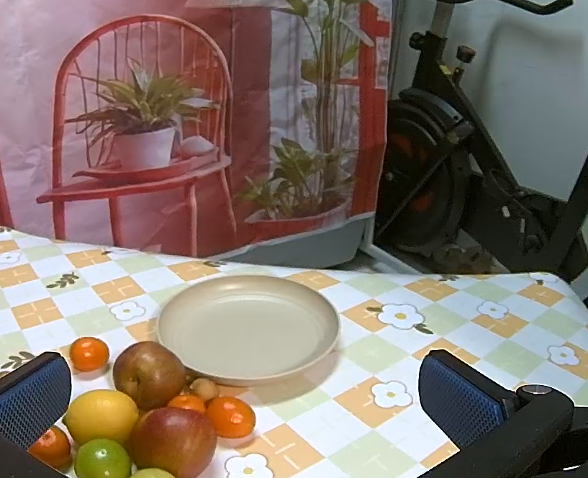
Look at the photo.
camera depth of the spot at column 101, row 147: 1077 millimeters.
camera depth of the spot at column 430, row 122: 1498 millimeters.
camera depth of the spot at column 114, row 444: 387 millimeters.
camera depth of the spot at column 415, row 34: 1482 millimeters.
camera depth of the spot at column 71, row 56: 961 millimeters.
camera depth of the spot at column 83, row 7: 935 millimeters.
